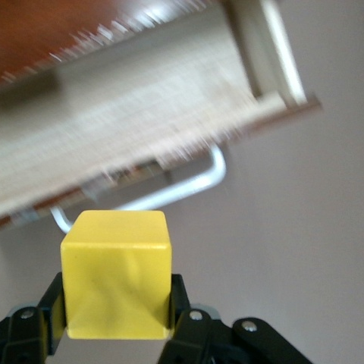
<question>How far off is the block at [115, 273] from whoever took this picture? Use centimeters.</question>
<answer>~13.3 centimeters</answer>
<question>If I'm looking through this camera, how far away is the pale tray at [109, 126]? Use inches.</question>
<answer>~11.7 inches</answer>
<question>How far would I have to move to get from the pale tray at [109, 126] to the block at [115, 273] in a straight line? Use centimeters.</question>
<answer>~19.2 centimeters</answer>
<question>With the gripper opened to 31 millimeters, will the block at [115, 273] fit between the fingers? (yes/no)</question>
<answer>no</answer>
